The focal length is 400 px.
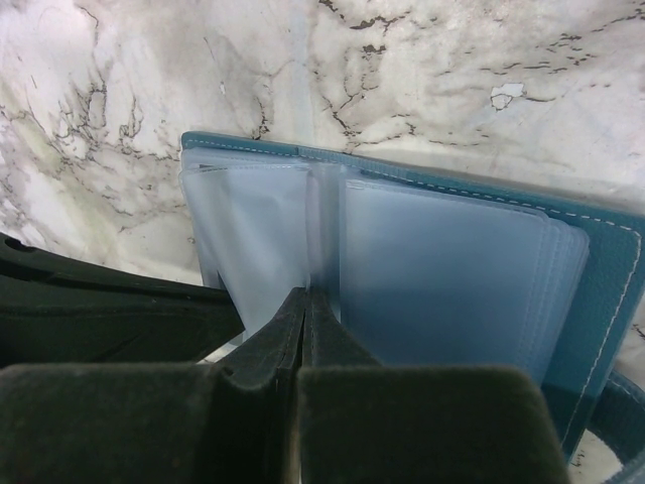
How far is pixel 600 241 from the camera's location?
0.090 meters

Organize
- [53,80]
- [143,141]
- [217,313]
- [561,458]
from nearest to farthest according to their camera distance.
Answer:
1. [561,458]
2. [217,313]
3. [143,141]
4. [53,80]

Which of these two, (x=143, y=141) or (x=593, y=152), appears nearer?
(x=593, y=152)

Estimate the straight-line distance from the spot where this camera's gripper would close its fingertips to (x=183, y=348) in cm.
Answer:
5.3

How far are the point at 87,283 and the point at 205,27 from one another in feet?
0.324

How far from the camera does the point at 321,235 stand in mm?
135

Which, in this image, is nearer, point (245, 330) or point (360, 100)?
point (360, 100)

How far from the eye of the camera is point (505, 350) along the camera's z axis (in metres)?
0.108

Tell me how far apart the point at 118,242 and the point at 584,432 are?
250mm

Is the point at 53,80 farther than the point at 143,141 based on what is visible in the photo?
Yes

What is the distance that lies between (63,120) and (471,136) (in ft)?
0.750

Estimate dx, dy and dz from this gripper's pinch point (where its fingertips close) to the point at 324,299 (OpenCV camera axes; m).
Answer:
(0.006, -0.002, -0.023)

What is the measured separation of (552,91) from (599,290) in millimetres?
48

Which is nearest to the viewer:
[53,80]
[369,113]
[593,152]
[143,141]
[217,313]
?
[593,152]

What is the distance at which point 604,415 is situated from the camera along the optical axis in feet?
0.337

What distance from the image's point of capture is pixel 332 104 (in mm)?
123

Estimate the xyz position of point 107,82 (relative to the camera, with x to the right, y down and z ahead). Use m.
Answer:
(-0.104, -0.077, 0.186)

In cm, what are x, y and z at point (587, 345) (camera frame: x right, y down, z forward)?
(6.5, 2.5, 9.7)

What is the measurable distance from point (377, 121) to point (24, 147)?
275mm

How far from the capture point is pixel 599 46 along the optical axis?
0.082m

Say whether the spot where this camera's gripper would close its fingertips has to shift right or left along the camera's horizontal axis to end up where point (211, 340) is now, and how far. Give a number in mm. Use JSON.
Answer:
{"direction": "left", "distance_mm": 40}

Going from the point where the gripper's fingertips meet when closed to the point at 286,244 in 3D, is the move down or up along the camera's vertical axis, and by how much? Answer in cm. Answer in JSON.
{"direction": "up", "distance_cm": 2.0}

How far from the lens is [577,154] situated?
0.091 meters

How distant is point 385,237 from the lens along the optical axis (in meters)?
0.118

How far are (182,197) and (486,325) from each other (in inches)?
5.64

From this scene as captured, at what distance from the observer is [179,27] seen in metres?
0.146

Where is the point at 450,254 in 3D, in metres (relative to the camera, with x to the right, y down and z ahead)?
(0.034, 0.003, 0.108)
